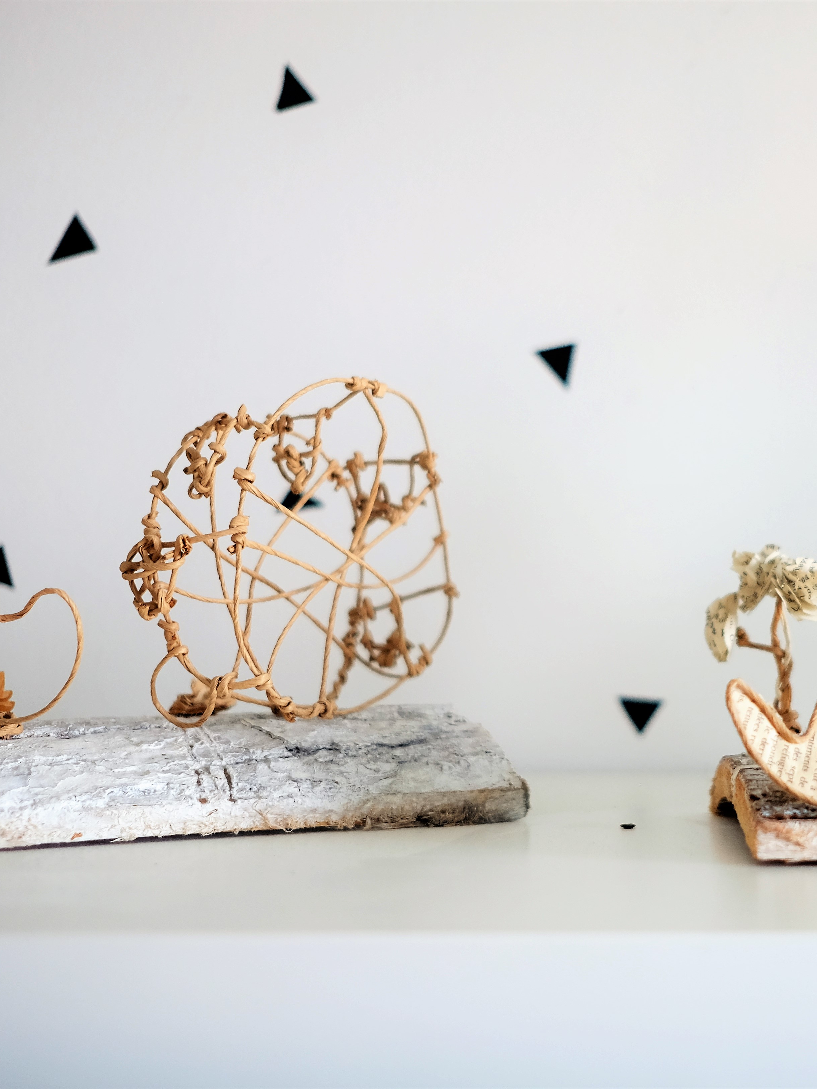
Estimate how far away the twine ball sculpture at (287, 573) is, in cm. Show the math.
Edge pixels: (323, 379), (323, 716)
Real span: about 14.2 cm
Span in pixels = 716 - 379 = 337 px
Focal length: about 1590 px
Depth = focal length * real span / span in pixels = 1590 * 14.2 / 337 = 67.0 cm
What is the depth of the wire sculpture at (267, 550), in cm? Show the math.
Edge pixels: (318, 381), (315, 717)
Real span: about 14.2 cm
Span in pixels = sqrt((318 - 315)^2 + (717 - 381)^2) = 336 px
Depth = focal length * real span / span in pixels = 1590 * 14.2 / 336 = 67.2 cm
